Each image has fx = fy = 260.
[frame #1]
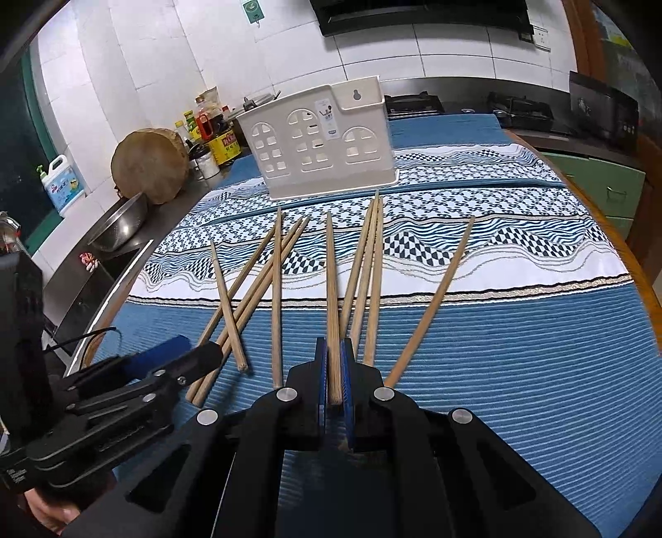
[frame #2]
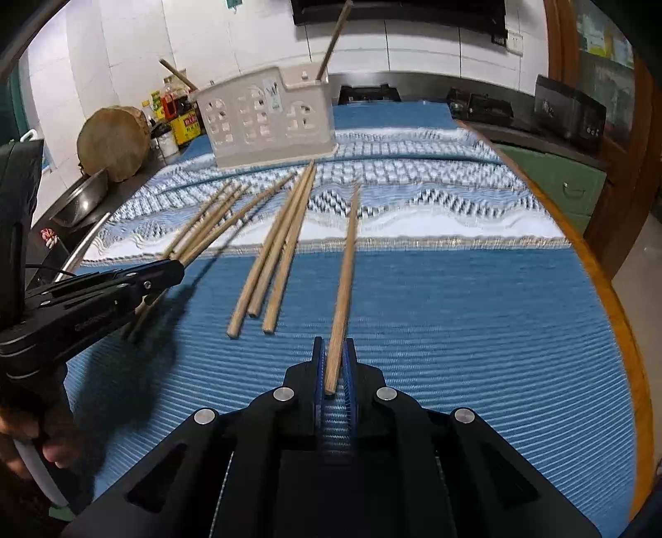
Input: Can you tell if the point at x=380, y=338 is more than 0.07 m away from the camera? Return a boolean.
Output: True
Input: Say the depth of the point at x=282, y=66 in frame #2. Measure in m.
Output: 0.265 m
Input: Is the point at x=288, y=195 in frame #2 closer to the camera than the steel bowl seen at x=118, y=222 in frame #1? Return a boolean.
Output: True
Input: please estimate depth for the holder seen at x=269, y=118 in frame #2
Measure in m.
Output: 0.281 m
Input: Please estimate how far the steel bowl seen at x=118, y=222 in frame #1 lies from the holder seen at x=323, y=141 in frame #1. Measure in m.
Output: 0.701 m
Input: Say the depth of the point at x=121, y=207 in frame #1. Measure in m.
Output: 0.718 m
